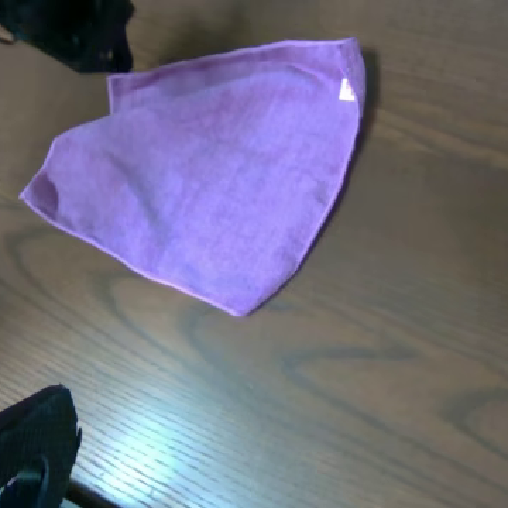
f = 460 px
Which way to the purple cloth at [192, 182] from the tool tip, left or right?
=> Left
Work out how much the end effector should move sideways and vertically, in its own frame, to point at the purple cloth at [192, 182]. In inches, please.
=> Left 3.9 in and down 2.1 in
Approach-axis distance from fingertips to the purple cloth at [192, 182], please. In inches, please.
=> 14.3 in
